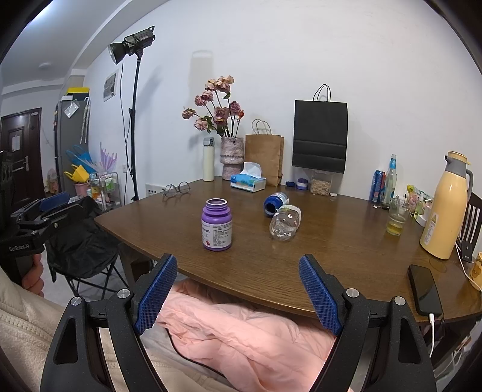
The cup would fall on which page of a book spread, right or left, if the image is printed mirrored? left
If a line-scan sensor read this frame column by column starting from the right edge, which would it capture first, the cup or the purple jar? the cup
